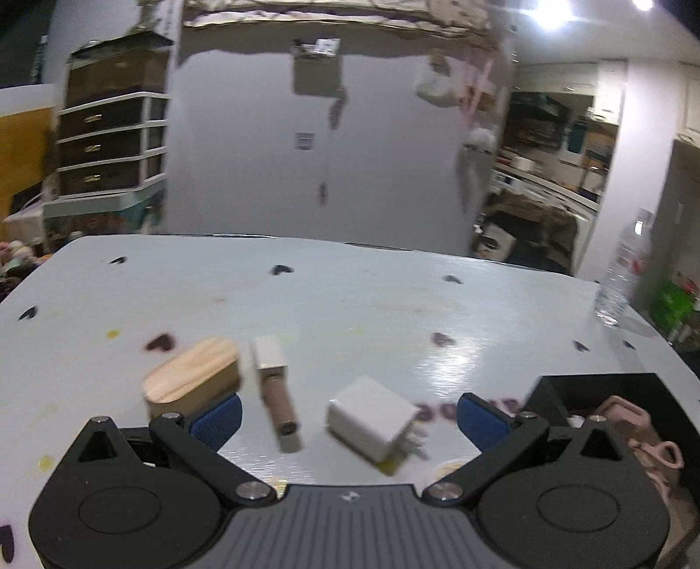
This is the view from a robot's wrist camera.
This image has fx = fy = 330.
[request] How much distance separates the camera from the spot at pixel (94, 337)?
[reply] 25.5 cm.
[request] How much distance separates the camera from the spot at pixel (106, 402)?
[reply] 20.2 cm.
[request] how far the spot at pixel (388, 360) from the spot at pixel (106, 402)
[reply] 25.3 cm.
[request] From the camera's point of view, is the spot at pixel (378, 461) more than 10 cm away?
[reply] Yes.
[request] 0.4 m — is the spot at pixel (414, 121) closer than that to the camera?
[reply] No.
